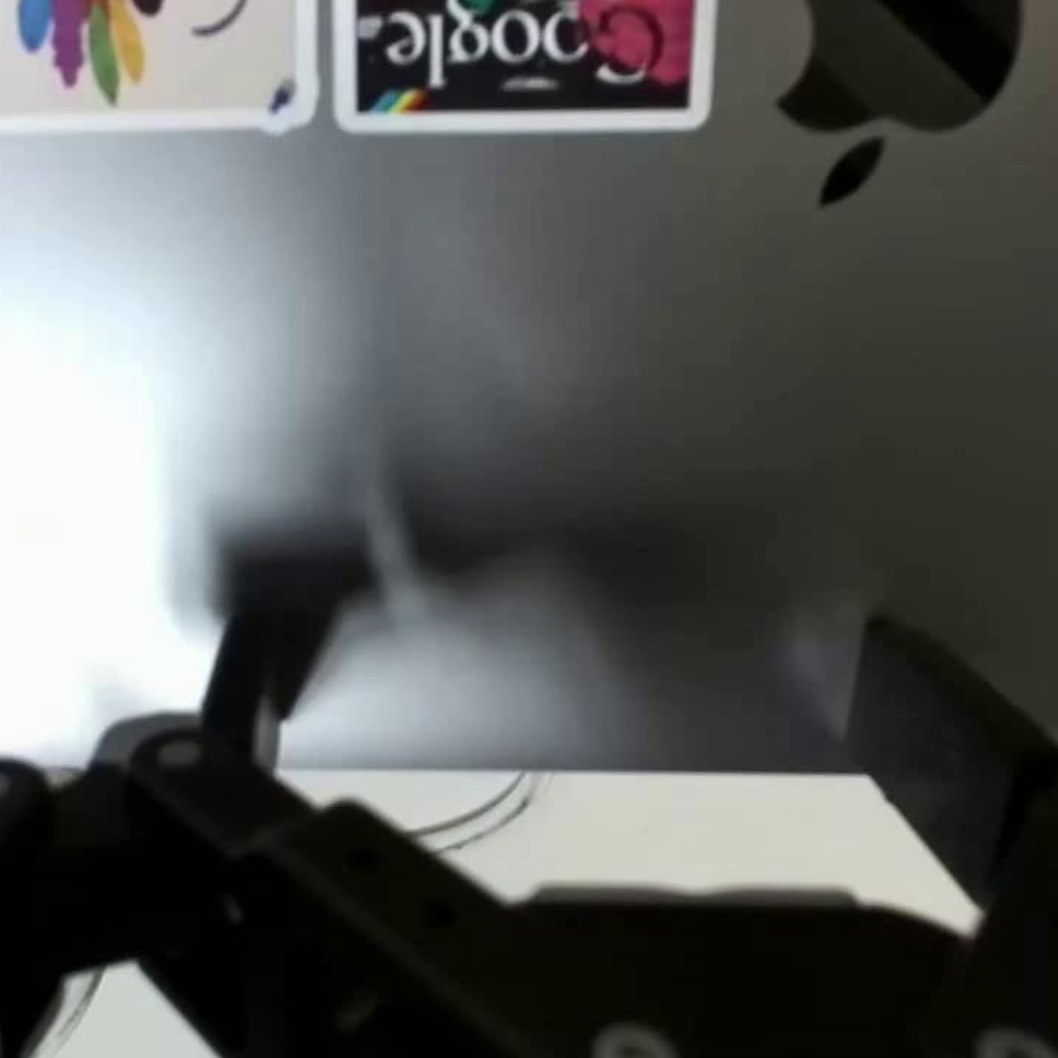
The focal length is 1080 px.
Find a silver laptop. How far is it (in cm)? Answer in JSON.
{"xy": [689, 387], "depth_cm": 14.5}
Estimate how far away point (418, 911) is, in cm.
8.5
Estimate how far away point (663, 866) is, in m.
0.39
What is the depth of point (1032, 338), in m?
0.14
